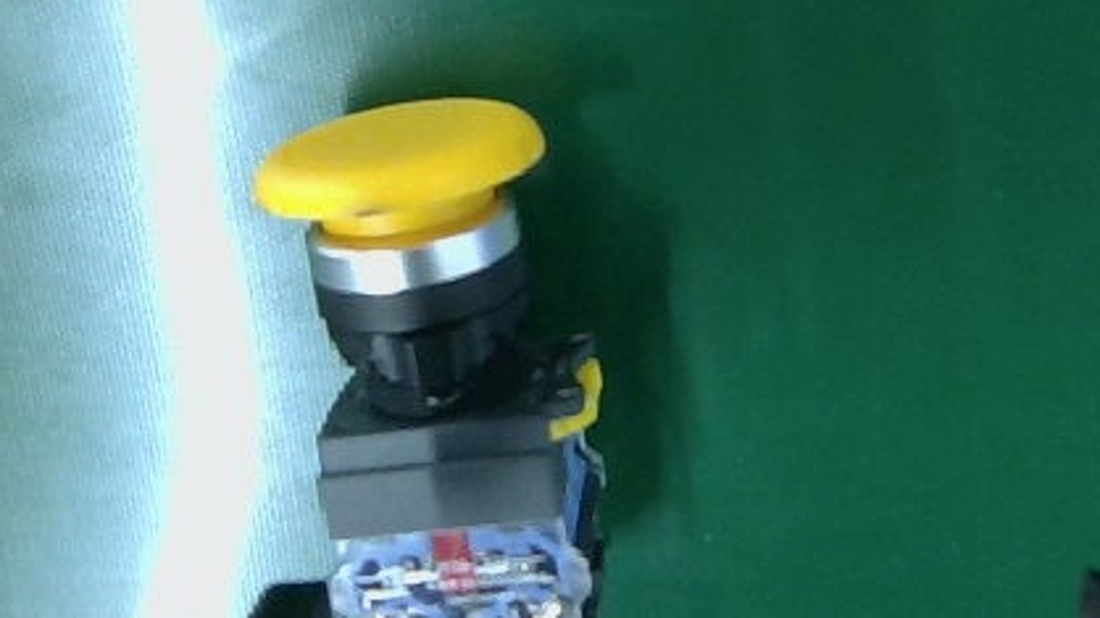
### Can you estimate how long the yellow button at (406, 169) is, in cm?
about 3.9 cm

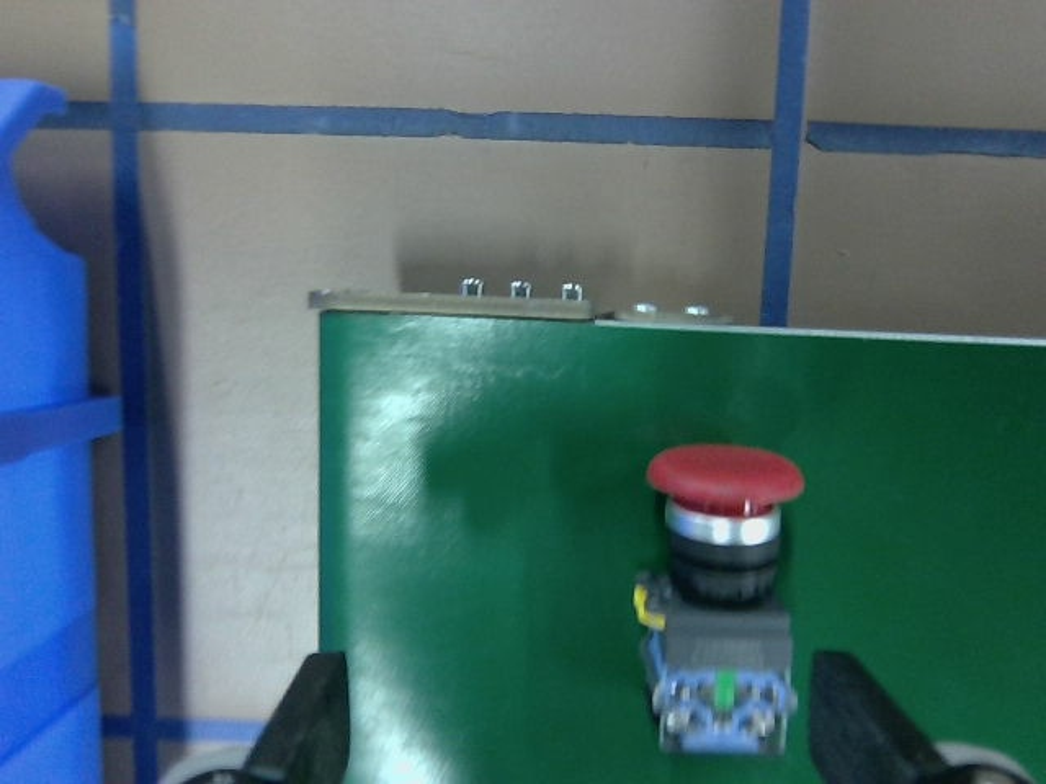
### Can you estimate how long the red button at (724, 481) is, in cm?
about 4.2 cm

